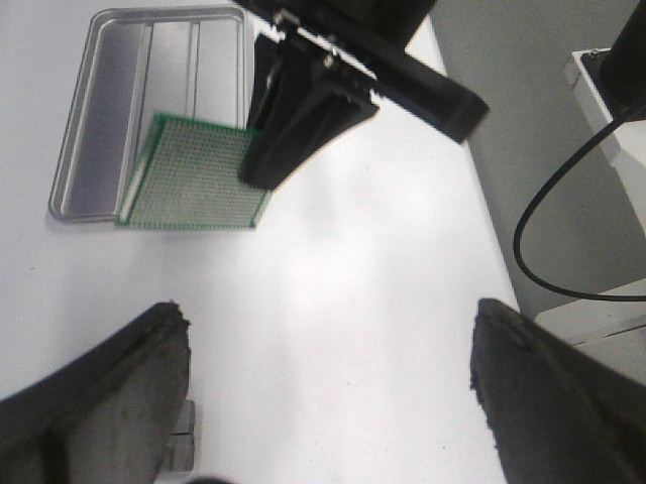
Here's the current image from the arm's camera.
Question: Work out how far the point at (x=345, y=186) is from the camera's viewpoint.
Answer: 386 millimetres.

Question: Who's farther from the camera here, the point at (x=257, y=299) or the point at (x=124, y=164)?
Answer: The point at (x=124, y=164).

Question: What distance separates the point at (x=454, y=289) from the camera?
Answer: 343 millimetres.

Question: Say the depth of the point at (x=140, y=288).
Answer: 342 millimetres.

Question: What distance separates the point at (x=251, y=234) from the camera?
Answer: 365 millimetres.

